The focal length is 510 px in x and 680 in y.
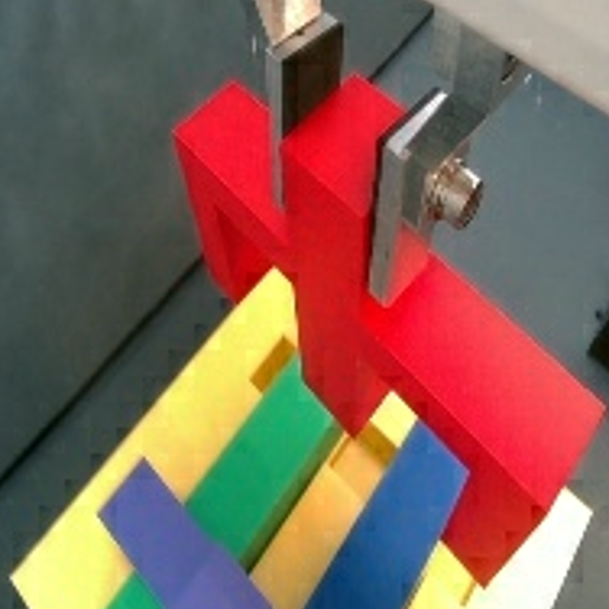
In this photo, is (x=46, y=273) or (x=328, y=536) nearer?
(x=328, y=536)

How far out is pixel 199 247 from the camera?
0.42 meters

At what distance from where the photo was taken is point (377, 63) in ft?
1.72

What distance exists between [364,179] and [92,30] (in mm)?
313

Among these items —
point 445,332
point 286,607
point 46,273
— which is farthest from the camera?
point 46,273

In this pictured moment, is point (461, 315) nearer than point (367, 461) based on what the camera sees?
Yes

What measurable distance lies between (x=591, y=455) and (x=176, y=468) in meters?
0.28

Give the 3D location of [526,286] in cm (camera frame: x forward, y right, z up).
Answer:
(41.2, 18.2, 1.1)

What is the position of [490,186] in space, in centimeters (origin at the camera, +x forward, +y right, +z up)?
(45.9, 16.9, 8.0)

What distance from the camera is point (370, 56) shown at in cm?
52.0

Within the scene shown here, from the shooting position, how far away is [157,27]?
396 mm

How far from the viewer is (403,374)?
0.15 m

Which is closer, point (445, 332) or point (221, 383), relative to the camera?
point (445, 332)

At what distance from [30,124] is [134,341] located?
13.5cm

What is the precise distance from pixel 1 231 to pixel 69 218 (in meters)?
0.04

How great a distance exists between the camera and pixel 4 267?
1.135ft

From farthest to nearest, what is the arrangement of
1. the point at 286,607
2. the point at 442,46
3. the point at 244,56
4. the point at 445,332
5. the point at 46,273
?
the point at 244,56 > the point at 46,273 > the point at 286,607 > the point at 445,332 > the point at 442,46

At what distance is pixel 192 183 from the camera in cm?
21.1

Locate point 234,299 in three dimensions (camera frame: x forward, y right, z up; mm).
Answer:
(253, -34, 2)

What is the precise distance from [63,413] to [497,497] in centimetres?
32.9

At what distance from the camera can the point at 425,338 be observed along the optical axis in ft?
0.51

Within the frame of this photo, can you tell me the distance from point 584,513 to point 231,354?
22.1cm

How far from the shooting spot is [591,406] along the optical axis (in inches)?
5.57
